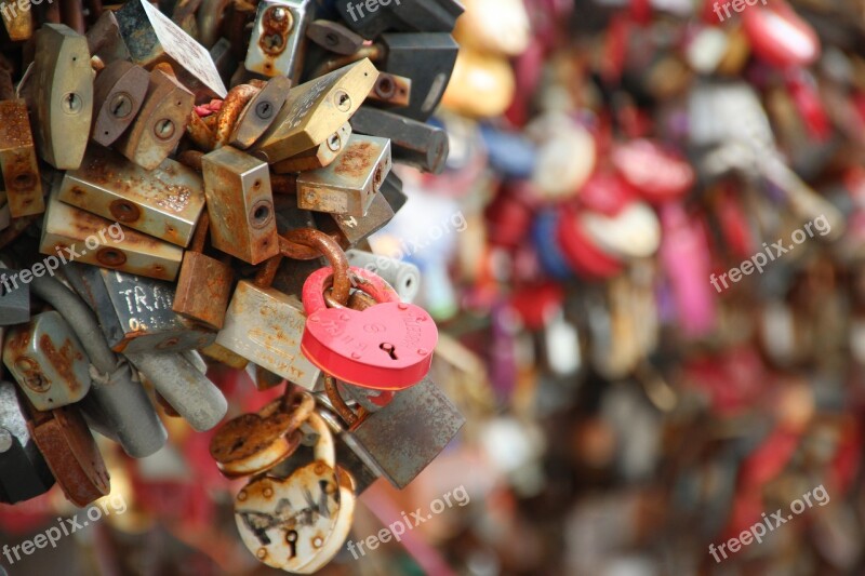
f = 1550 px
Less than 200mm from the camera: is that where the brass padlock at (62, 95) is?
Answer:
no
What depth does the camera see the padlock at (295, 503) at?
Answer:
598mm
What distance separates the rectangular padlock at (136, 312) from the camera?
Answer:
542mm
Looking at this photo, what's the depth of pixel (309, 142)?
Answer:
534mm
